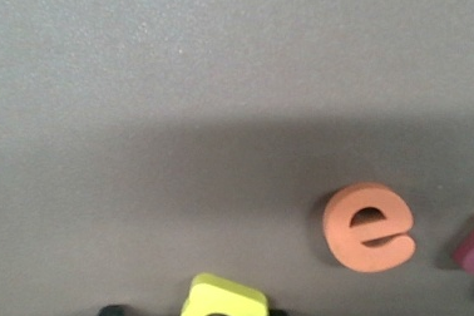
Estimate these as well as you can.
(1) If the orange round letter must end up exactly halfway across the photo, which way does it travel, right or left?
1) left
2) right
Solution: 1) left
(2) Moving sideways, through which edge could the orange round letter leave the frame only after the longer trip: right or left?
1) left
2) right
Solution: 1) left
